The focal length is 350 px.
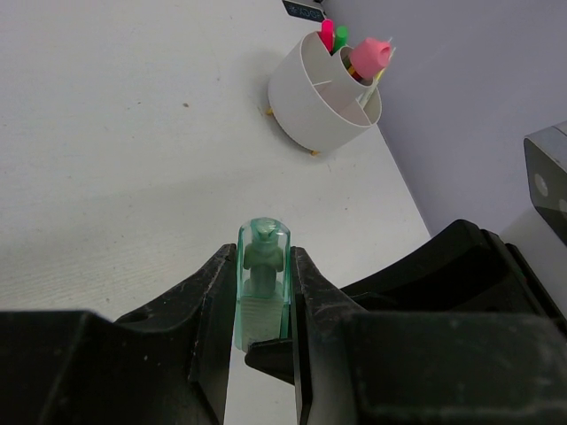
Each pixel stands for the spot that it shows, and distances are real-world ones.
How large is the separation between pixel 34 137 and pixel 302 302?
1.063 feet

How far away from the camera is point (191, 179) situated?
1.263ft

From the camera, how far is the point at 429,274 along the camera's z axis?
16.0 centimetres

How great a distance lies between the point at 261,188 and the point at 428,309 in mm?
296

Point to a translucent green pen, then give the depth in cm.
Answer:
(263, 252), 14.4 cm

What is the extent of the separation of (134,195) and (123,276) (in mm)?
81

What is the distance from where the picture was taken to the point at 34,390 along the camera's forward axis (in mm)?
30

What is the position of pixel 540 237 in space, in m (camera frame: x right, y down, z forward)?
(0.113, 0.009, 0.147)

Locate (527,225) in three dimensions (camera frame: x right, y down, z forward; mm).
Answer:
(113, 4, 155)

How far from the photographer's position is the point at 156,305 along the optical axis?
8.5 cm

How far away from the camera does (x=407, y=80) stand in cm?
66.0

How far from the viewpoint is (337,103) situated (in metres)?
0.464

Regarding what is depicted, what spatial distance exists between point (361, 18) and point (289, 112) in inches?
15.51

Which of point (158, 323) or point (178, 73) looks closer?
point (158, 323)

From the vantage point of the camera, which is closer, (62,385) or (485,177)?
(62,385)

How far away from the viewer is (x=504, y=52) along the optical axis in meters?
0.544

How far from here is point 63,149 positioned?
0.317 meters

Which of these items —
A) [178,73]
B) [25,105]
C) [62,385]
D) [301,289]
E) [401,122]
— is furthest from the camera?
[401,122]
